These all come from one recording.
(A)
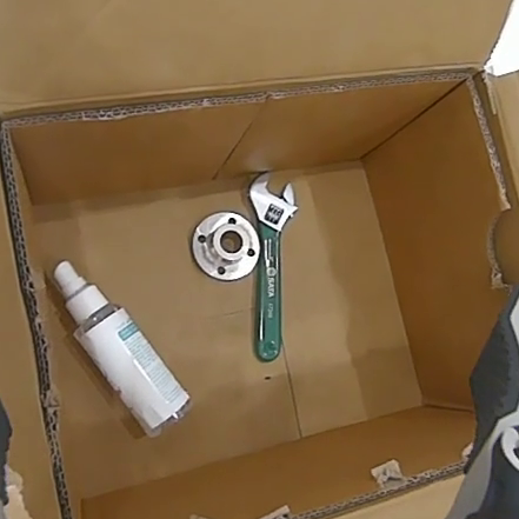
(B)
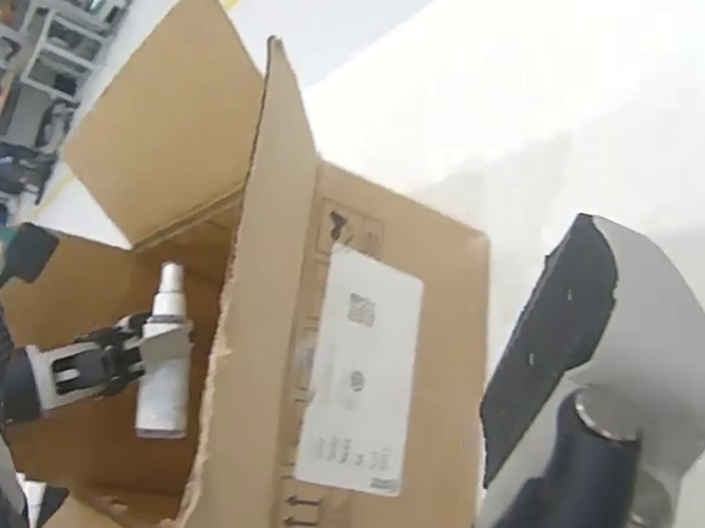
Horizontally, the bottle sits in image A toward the left.
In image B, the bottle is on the left.
